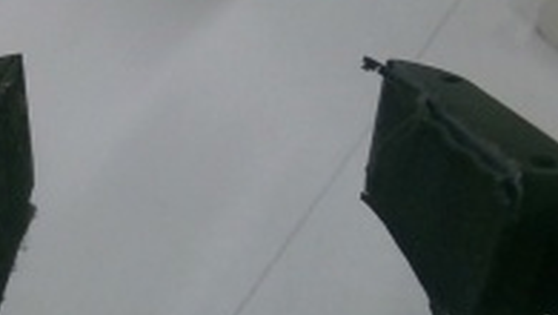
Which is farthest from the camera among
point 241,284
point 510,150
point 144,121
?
point 144,121

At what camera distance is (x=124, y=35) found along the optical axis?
23.6 cm

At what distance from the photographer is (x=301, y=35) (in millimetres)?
245

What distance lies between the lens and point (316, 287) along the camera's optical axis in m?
0.203

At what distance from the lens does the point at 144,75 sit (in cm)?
23.0

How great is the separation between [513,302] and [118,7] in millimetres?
195

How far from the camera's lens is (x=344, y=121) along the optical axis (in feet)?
0.756

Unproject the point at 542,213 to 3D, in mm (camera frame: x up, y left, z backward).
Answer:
(-7, -32, -85)

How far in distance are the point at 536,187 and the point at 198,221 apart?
138 millimetres

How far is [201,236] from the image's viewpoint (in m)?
0.206

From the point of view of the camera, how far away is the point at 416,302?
0.205m

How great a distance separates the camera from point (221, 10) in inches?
9.69

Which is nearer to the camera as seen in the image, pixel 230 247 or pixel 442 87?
pixel 442 87

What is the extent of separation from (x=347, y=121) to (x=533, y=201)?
147 millimetres

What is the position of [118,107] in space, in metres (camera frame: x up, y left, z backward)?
(0.019, 0.059, -0.223)

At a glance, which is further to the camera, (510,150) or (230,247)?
(230,247)

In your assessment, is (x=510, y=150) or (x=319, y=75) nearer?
(x=510, y=150)

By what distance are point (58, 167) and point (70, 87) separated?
3.3 cm

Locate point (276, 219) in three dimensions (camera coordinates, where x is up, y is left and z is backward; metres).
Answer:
(-0.021, 0.002, -0.211)

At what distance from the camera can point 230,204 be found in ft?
0.695

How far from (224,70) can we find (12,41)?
3.32 inches

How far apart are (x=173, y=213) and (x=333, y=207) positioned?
54 mm

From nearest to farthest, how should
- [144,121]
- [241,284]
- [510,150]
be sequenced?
[510,150] < [241,284] < [144,121]
